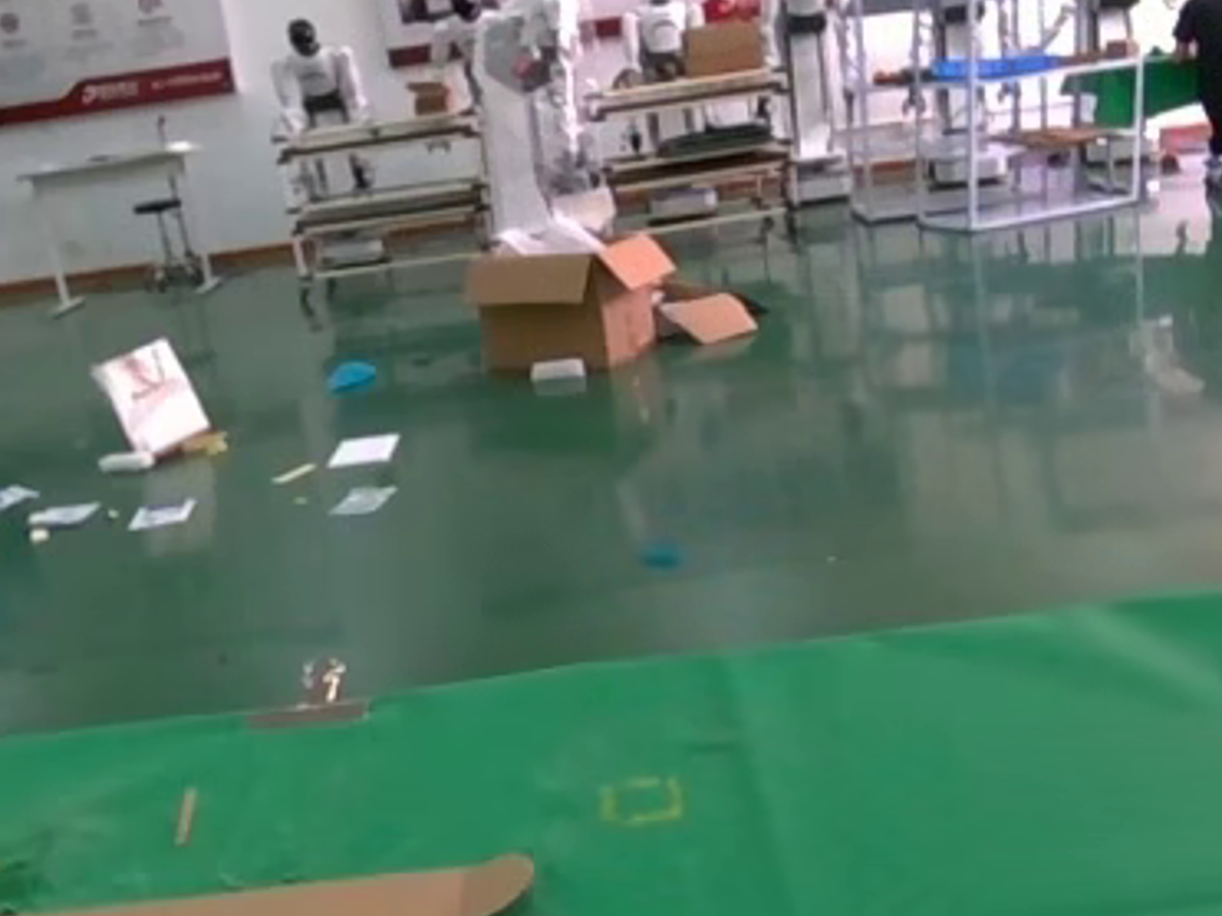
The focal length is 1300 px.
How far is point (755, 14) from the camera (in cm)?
655.4
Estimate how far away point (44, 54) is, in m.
6.236
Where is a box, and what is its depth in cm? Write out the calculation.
Pixel: (555, 304)
Opposite edges: (482, 318), (653, 298)
Size in pixels = √((653 − 482)² + (318 − 298)²) = 172 px
True size ≈ 61.5 cm
Distance = focal length × true size ÷ size in pixels = 1300 × 61.5 ÷ 172 = 464.8 cm
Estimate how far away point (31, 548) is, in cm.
361.0
